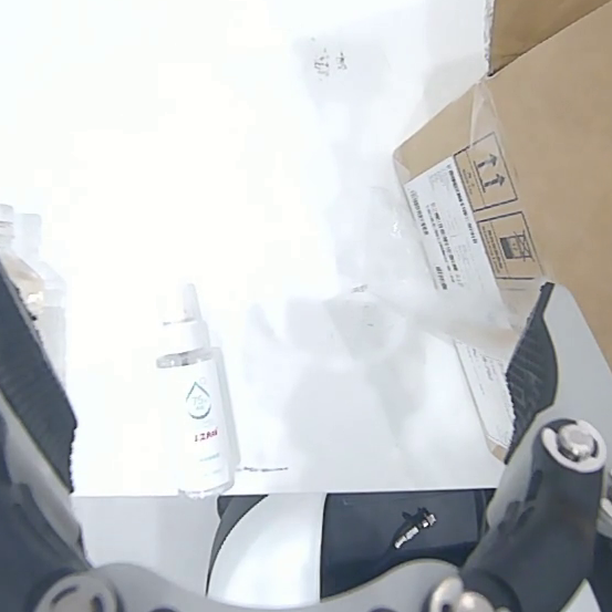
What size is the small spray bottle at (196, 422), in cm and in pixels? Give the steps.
Real span ≈ 13.3 cm
Edge pixels: (173, 292), (209, 496)
Span in the image = √((209 - 173)² + (496 - 292)²) = 207 px
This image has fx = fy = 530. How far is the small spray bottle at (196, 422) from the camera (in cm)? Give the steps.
Distance from the camera = focal length · real span / span in the image = 530 · 13.3 / 207 = 34.1 cm
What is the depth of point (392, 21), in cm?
39.2
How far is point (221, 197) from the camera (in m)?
0.382
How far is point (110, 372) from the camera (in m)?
0.375
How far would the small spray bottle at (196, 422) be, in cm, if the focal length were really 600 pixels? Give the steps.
Distance from the camera = focal length · real span / span in the image = 600 · 13.3 / 207 = 38.6 cm
